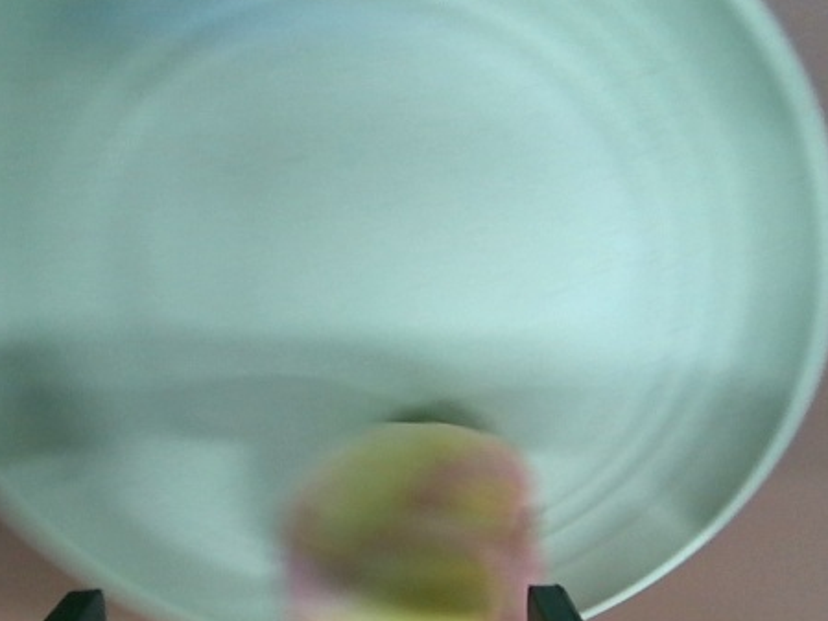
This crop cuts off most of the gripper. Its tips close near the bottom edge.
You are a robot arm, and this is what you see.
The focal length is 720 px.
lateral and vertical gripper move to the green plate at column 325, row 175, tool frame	0.1 centimetres right, 9.8 centimetres up
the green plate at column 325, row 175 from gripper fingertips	10.0 centimetres
